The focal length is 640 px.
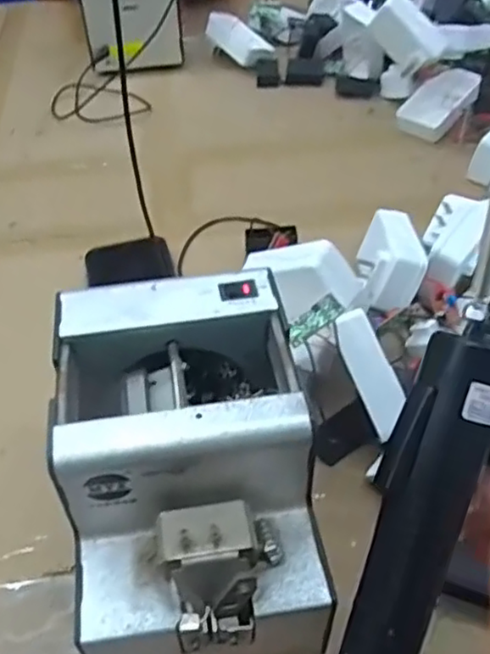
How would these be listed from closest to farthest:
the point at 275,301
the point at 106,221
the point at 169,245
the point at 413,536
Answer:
the point at 413,536, the point at 275,301, the point at 169,245, the point at 106,221

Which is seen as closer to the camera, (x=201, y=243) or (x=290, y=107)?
(x=201, y=243)

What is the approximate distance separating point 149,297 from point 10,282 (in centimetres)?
28.7

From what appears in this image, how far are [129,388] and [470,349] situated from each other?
0.173m

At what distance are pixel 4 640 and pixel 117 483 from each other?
15.1 cm

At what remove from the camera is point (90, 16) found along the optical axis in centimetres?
84.3

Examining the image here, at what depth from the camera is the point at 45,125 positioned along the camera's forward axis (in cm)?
79.8

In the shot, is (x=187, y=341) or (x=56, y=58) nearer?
(x=187, y=341)

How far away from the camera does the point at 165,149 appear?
75.5 centimetres

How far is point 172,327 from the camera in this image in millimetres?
350

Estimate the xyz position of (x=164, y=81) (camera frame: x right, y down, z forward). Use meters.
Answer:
(-0.108, -0.327, 0.864)

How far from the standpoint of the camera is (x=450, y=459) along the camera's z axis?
29.2 centimetres

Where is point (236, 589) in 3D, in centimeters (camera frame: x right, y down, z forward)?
(-0.4, 12.3, 29.5)

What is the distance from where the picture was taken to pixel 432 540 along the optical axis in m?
0.293

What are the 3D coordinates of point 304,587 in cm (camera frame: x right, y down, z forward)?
(2.9, 12.7, 30.7)

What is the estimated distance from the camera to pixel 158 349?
1.171ft

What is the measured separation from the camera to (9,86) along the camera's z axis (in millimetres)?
857

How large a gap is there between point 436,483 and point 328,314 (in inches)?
6.27

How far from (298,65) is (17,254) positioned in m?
0.468

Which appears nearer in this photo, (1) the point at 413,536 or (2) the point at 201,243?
(1) the point at 413,536

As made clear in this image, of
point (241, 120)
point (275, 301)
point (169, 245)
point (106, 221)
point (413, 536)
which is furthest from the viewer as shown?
point (241, 120)

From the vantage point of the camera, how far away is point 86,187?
0.707m

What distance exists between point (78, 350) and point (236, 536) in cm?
13.4
